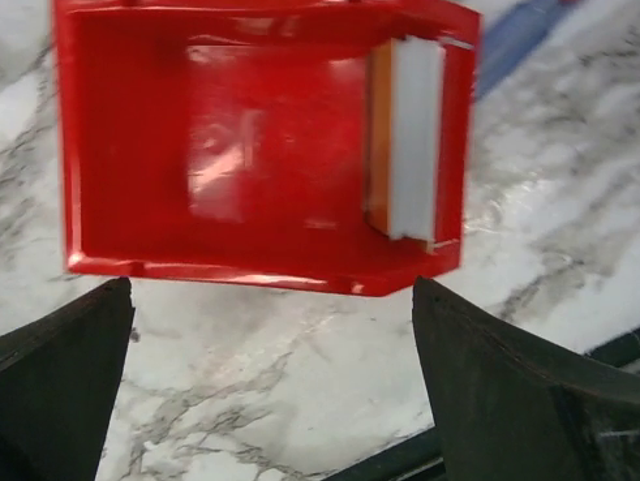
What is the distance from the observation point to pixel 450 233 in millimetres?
237

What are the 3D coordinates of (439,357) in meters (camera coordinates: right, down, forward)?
(0.028, 0.028, 0.124)

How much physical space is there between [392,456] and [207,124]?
0.741 feet

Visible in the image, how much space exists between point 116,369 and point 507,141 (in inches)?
8.71

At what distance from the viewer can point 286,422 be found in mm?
316

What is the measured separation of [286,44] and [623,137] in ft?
0.587

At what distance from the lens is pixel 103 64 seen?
218mm

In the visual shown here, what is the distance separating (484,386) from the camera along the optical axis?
97 mm

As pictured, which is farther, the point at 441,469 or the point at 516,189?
the point at 441,469

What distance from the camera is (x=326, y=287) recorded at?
21.2cm

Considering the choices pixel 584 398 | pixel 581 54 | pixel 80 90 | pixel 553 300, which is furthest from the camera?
pixel 553 300

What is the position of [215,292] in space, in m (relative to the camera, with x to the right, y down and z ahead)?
(-0.062, 0.031, 0.301)

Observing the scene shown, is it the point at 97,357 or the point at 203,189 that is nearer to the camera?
the point at 97,357

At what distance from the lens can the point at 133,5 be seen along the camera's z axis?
0.635 ft

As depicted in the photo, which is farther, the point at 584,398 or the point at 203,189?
the point at 203,189

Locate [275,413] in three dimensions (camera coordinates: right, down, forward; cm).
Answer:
(-2.8, 10.6, 31.5)

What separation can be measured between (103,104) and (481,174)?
19.2 cm

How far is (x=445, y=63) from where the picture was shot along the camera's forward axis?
0.218 metres

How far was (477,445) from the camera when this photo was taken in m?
0.101

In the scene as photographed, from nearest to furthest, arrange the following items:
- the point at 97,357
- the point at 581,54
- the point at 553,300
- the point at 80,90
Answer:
the point at 97,357 < the point at 80,90 < the point at 581,54 < the point at 553,300

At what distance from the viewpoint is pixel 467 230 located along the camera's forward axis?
282 millimetres

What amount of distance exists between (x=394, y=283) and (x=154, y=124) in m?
0.155

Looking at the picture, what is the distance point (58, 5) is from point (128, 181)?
0.277ft
